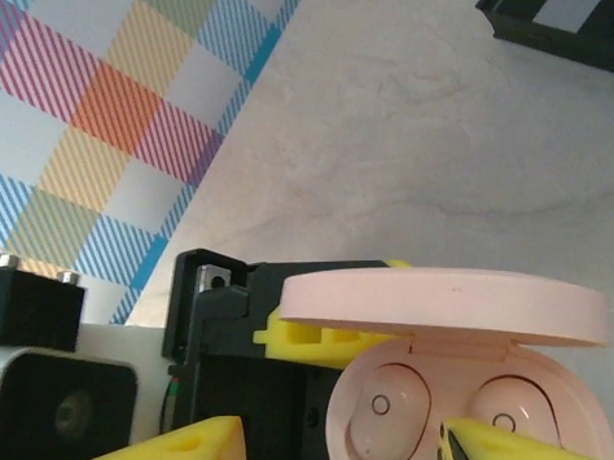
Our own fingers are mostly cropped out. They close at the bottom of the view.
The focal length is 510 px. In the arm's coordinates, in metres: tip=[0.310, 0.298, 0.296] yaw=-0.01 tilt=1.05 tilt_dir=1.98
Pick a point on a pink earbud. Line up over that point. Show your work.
Pink earbud: pixel (386, 425)
Going straight down, the gripper lands at: (393, 450)
Error right in the image ~ -0.001 m
Error up in the image ~ 0.005 m
Image right, in the arm's axes = (cos(yaw), sin(yaw)) = (cos(-0.01), sin(-0.01)) = (1.000, -0.010)
Image up, in the arm's axes = (-sin(yaw), cos(yaw)) = (0.010, 1.000)
Move = error right * image right + error up * image up = -0.001 * (1.000, -0.010) + 0.005 * (0.010, 1.000) = (-0.001, 0.005) m
Goal = tip + move = (0.310, 0.298) + (-0.001, 0.005) = (0.309, 0.303) m
Length of the move = sqrt((-0.001)**2 + 0.005**2) = 0.005 m
Lined up before the move (within 0.02 m)? 0.005 < 0.02, so yes
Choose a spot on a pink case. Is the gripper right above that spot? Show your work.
Pink case: pixel (461, 363)
Going straight down, the gripper lands at: (393, 450)
Error right in the image ~ 0.017 m
Error up in the image ~ 0.016 m
Image right, in the arm's axes = (cos(yaw), sin(yaw)) = (cos(-0.01), sin(-0.01)) = (1.000, -0.010)
Image up, in the arm's axes = (-sin(yaw), cos(yaw)) = (0.010, 1.000)
Move = error right * image right + error up * image up = 0.017 * (1.000, -0.010) + 0.016 * (0.010, 1.000) = (0.017, 0.016) m
Goal = tip + move = (0.310, 0.298) + (0.017, 0.016) = (0.327, 0.314) m
Length of the move = sqrt(0.017**2 + 0.016**2) = 0.023 m
Lined up (within 0.02 m)? 0.023 >= 0.02, so no
